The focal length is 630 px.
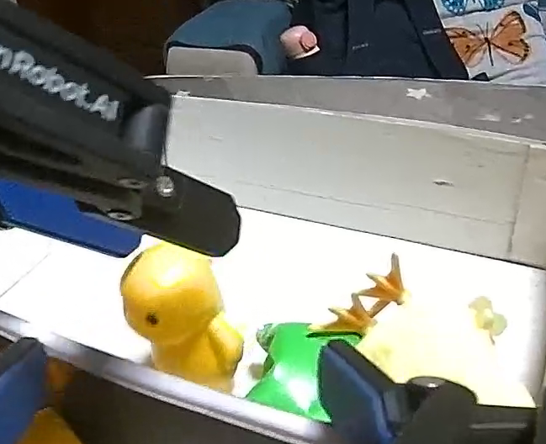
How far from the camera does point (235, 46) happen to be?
1270mm

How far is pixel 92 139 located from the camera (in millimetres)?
105

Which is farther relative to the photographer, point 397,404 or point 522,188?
point 522,188

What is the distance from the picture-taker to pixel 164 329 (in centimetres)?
20.6

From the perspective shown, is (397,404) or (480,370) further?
(480,370)

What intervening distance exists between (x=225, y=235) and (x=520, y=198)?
0.182 meters

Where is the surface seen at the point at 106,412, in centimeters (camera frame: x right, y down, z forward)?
(-5.3, 6.2, 19.2)

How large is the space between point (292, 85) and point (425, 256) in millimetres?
303

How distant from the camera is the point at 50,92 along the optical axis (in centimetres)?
9.9

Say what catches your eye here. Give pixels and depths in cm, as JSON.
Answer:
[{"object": "box", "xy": [351, 147], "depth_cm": 32.7}, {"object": "duck", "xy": [178, 311], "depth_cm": 20.4}, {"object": "green toy", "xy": [288, 366], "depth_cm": 21.7}]

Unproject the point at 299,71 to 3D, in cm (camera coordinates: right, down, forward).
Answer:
(6.0, -31.4, 128.3)

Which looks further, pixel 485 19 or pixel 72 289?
pixel 485 19

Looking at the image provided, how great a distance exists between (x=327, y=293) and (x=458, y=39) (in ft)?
4.330

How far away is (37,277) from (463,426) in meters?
0.293

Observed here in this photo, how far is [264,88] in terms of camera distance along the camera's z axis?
0.581 m

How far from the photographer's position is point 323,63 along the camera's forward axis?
126.2 cm

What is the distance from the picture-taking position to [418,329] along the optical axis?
19.9 cm

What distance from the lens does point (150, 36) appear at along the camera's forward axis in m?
2.419
